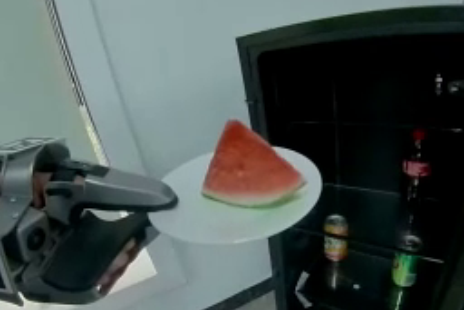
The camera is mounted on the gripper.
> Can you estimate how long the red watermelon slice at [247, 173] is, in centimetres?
roughly 6.8 centimetres
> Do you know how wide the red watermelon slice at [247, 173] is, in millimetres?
roughly 48 millimetres
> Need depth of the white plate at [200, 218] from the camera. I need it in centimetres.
roughly 21.0 centimetres
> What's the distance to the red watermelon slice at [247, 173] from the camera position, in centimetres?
roughly 20.1 centimetres
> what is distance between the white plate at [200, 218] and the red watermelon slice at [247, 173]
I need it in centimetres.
roughly 5.0 centimetres
